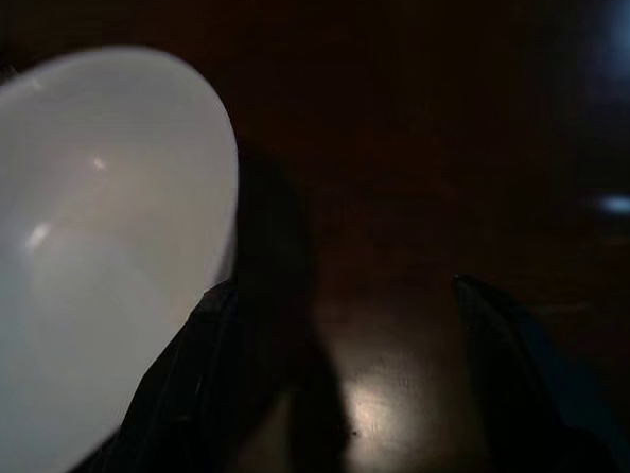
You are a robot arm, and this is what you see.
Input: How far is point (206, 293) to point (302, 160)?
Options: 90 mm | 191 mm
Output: 90 mm
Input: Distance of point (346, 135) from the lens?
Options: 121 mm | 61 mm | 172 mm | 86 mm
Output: 172 mm
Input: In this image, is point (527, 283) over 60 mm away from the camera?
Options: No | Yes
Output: Yes
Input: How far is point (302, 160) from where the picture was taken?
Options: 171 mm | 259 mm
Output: 171 mm
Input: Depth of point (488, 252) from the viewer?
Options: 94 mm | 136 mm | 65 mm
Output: 136 mm
